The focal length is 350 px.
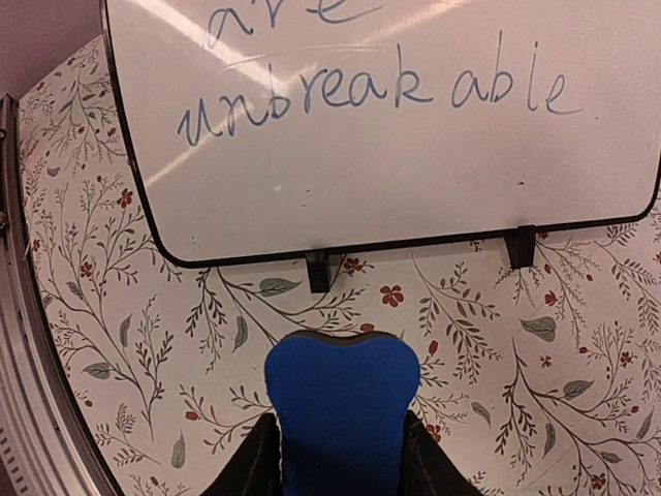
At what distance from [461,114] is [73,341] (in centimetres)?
35.6

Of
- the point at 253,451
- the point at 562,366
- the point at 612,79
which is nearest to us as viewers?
the point at 253,451

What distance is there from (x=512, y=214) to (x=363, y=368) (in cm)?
19.9

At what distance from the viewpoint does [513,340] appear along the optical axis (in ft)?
0.761

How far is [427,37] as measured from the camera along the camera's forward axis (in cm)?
17.5

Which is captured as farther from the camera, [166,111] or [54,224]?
[54,224]

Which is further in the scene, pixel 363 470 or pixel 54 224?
pixel 54 224

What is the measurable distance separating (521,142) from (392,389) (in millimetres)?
197

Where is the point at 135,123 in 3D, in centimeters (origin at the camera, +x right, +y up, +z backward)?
(-12.7, 7.9, -19.5)

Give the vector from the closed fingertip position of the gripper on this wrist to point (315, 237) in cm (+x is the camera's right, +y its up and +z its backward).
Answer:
(-1.2, 5.8, -14.0)

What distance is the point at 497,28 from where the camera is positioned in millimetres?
170

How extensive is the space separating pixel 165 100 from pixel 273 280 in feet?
0.482

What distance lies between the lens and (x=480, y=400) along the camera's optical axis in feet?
0.722

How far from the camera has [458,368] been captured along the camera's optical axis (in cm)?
22.9

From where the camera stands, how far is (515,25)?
168mm

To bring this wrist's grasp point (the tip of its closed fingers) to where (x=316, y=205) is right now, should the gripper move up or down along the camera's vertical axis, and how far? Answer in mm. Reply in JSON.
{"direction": "up", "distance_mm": 78}

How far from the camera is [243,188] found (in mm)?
217

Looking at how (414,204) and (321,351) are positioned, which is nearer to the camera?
(321,351)

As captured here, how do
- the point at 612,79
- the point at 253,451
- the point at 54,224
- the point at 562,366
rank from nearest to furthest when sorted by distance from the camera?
the point at 253,451 → the point at 612,79 → the point at 562,366 → the point at 54,224

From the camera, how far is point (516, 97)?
0.190m

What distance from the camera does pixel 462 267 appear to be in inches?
9.96

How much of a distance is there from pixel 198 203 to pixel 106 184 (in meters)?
0.161

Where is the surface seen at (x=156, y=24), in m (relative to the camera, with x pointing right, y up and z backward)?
(-0.106, 0.133, -0.165)

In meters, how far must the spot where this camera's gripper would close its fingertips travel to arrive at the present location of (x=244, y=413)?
0.163

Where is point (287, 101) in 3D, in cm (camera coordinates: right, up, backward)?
(-2.6, 8.4, -19.2)

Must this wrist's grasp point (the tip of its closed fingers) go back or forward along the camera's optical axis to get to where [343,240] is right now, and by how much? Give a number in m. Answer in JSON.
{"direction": "forward", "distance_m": 0.142}

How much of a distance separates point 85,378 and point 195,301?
0.431 feet
